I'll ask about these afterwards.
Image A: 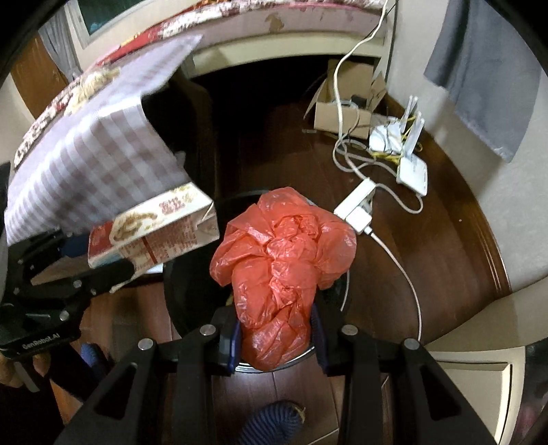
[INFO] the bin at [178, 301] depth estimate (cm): 24.4
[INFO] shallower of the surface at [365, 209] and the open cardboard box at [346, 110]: surface at [365, 209]
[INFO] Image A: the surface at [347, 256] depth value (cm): 10.9
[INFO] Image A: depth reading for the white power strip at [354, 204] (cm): 46.8
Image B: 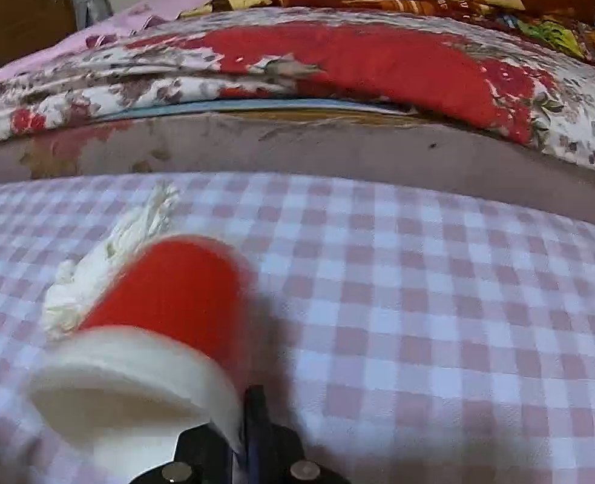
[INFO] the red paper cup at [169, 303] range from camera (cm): 10.2
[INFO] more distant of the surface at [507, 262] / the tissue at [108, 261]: surface at [507, 262]
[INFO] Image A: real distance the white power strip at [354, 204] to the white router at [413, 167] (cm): 27.5
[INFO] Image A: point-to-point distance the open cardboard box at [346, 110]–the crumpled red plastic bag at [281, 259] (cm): 67.9
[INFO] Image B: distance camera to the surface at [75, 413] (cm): 9.4
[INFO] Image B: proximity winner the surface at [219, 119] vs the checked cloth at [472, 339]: checked cloth at [472, 339]
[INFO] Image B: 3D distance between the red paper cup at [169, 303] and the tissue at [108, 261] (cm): 6.5
